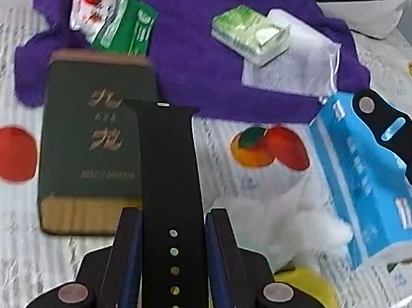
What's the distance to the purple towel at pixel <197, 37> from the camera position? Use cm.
41.7 cm.
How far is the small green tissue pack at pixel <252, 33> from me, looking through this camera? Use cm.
39.1 cm.
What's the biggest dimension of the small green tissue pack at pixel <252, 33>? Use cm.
7.9 cm.
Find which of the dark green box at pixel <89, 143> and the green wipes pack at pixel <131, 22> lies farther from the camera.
The green wipes pack.
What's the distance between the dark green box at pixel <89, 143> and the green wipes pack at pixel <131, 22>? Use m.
0.192 m.
